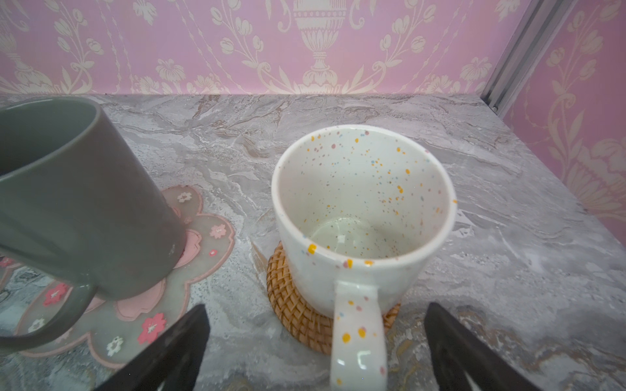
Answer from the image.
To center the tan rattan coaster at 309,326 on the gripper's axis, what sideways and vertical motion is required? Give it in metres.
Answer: Aligning the claw with the tan rattan coaster at 309,326 in the gripper's frame takes 0.002 m to the left and 0.061 m down.
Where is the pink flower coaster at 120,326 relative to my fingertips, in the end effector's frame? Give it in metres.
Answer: The hand-frame displacement from the fingertips to the pink flower coaster at 120,326 is 0.139 m to the left, 0.066 m down and 0.040 m forward.
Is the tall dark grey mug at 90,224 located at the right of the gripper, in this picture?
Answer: Nope
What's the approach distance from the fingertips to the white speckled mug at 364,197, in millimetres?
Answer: I'd say 93 mm.
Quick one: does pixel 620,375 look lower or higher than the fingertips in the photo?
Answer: Pixel 620,375 is lower in the photo.
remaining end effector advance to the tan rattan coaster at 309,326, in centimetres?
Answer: About 3.6 cm along the axis.
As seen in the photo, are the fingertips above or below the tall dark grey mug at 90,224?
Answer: The fingertips appear below the tall dark grey mug at 90,224 in the photo.
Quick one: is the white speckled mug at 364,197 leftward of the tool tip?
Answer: Nope
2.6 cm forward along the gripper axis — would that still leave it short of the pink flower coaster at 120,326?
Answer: Yep
